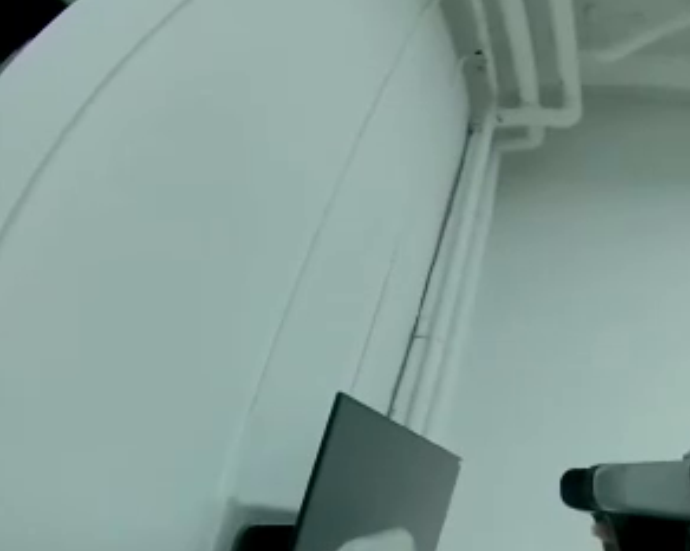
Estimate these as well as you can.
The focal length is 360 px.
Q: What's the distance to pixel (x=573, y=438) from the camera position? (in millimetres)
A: 996mm
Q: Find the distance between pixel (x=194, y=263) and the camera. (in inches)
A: 20.6in
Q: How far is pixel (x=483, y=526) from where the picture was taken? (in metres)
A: 0.953m
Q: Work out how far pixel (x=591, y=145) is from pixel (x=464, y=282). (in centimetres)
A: 110.6cm
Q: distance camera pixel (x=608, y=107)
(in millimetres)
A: 1781mm
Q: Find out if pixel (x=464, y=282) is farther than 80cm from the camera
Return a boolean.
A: true
